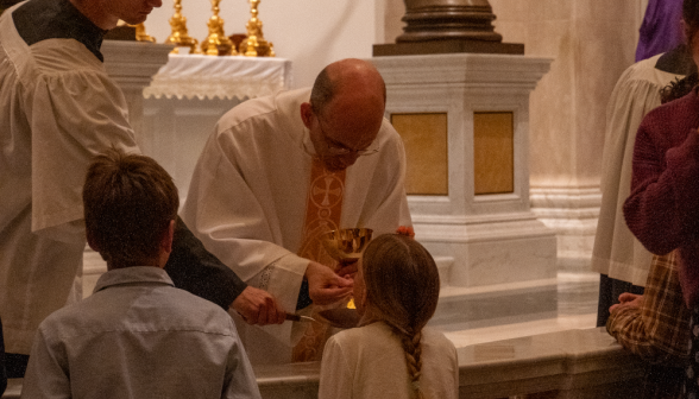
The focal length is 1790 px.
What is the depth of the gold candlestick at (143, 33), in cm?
1486.8
